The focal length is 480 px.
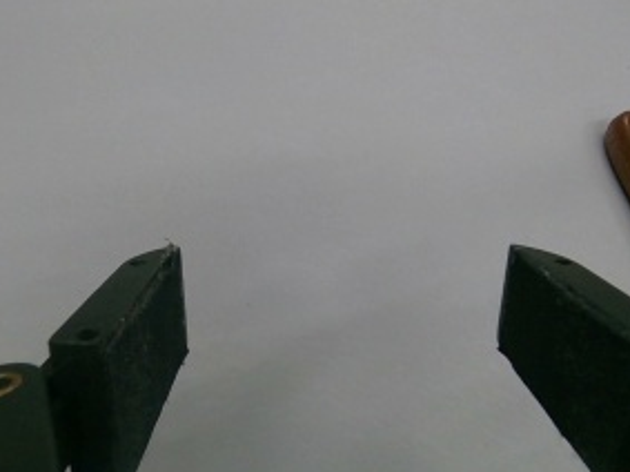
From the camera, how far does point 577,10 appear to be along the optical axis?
28.7 cm

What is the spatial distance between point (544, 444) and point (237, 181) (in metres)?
0.12

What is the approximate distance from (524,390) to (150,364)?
109 millimetres

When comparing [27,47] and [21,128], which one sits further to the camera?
[27,47]

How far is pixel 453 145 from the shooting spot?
0.20m

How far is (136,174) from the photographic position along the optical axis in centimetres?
16.6

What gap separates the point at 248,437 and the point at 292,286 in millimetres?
47

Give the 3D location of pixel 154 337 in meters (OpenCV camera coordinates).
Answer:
(-0.027, 0.017, 0.080)

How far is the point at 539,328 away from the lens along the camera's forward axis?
87mm

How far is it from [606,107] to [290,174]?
0.16 m

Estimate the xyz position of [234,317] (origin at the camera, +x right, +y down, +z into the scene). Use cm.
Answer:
(-2.3, 2.4, 13.9)

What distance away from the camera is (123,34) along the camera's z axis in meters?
0.21

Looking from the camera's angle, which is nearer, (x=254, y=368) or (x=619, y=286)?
(x=254, y=368)

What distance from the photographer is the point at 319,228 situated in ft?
0.54

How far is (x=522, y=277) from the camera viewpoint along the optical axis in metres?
0.09

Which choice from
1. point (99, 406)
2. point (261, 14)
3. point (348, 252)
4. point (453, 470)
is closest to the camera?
point (99, 406)

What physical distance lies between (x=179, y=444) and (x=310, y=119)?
131mm

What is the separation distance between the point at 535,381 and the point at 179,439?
8.3 centimetres

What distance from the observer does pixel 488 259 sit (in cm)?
16.6

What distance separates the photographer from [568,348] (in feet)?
0.26

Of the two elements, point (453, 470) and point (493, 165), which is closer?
point (453, 470)

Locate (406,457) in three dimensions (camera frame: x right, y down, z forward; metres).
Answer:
(0.023, 0.057, 0.123)

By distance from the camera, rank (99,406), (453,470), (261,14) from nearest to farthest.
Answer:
(99,406)
(453,470)
(261,14)
